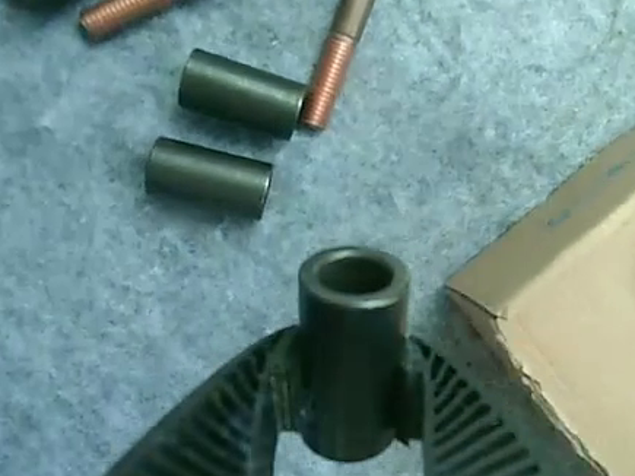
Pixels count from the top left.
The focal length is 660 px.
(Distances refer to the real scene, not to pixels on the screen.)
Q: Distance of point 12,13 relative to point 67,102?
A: 2.9 cm
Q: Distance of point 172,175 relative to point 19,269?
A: 5.5 cm
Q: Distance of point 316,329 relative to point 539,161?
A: 13.5 cm
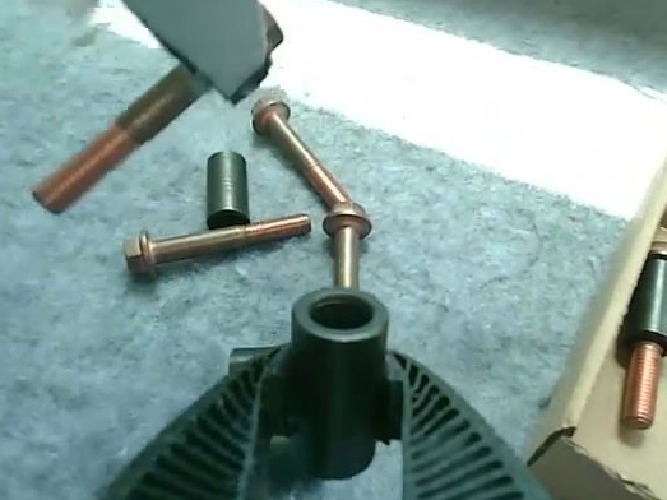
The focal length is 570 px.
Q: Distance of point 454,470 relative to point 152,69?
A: 29.0 cm
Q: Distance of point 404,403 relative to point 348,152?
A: 19.0 cm
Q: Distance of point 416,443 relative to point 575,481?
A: 9.1 cm
